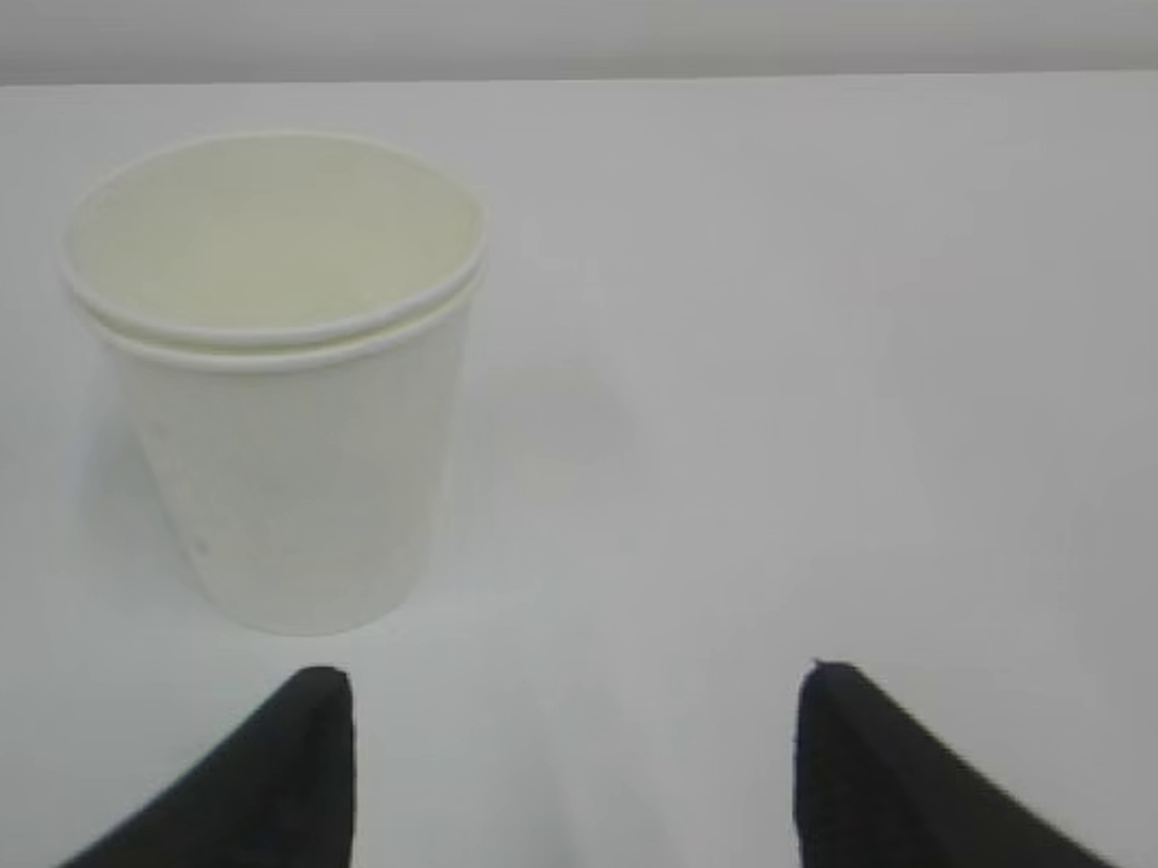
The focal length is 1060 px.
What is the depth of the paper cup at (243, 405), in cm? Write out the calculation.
Actual size ≈ 9.6 cm
Edge pixels: (207, 592), (296, 133)
Apparent size = √((296 - 207)² + (592 - 133)²) = 468 px
Distance from the camera = focal length · actual size / apparent size = 1060 · 9.6 / 468 = 21.7 cm
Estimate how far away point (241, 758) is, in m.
0.093
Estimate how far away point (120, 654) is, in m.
0.217
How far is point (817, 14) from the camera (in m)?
0.480
